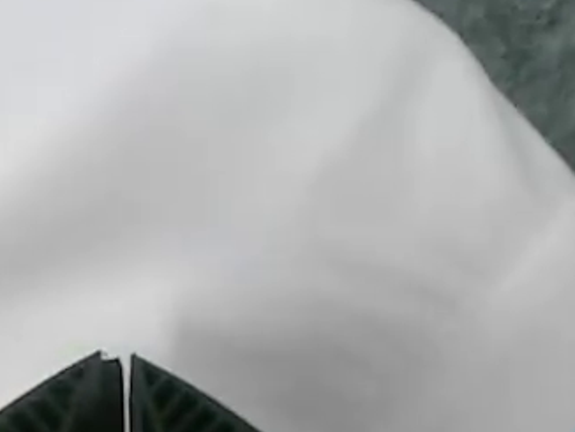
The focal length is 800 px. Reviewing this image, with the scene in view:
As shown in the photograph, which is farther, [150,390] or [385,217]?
[385,217]

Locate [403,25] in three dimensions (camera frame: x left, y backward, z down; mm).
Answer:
(-17, -130, -29)

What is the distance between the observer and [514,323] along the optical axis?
0.148 m

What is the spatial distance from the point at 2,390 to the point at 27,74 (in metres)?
0.063

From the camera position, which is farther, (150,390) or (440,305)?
(440,305)

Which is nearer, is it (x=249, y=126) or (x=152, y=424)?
(x=152, y=424)

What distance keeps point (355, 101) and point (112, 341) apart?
0.201ft

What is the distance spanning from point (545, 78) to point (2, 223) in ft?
0.307

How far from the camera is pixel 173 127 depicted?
0.131 metres

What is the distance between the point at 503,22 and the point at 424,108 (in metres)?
0.018

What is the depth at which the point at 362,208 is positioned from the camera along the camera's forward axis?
0.453 feet

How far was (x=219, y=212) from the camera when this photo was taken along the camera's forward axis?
0.138 metres

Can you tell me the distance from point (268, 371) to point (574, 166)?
0.206ft

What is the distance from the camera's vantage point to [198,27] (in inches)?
4.92

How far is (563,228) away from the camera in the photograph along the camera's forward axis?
5.57 inches

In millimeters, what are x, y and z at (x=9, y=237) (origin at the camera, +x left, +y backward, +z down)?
(49, -137, 4)

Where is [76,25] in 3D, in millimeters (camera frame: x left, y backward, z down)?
(33, -125, -30)

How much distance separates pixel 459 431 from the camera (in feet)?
0.506

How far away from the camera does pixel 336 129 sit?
13.3 centimetres

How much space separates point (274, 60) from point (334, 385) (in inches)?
2.41

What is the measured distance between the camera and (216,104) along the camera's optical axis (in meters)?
0.130
